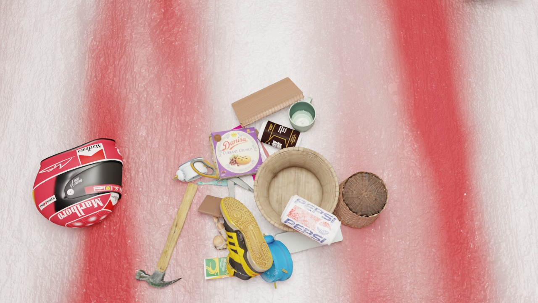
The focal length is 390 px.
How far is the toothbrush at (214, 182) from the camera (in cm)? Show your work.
Edge pixels: (196, 182), (227, 182)
True span parallel to the image plane ≈ 9.9 cm
Apparent span = 227 - 196 = 31 px
Distance from the camera = focal length * true span / apparent span = 390 * 9.9 / 31 = 124.5 cm
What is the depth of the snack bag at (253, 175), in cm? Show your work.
Edge pixels: (232, 128), (255, 179)
True span parallel to the image plane ≈ 18.0 cm
Apparent span = sqrt((255 - 232)^2 + (179 - 128)^2) = 56 px
Distance from the camera = focal length * true span / apparent span = 390 * 18.0 / 56 = 125.4 cm
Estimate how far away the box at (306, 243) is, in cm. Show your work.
Edge pixels: (274, 239), (342, 235)
True span parallel to the image plane ≈ 20.3 cm
Apparent span = sqrt((342 - 274)^2 + (239 - 235)^2) = 68 px
Distance from the camera = focal length * true span / apparent span = 390 * 20.3 / 68 = 116.4 cm
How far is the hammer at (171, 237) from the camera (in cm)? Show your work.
Edge pixels: (195, 184), (139, 280)
True span parallel to the image plane ≈ 34.8 cm
Apparent span = sqrt((195 - 139)^2 + (280 - 184)^2) = 111 px
Distance from the camera = focal length * true span / apparent span = 390 * 34.8 / 111 = 122.3 cm
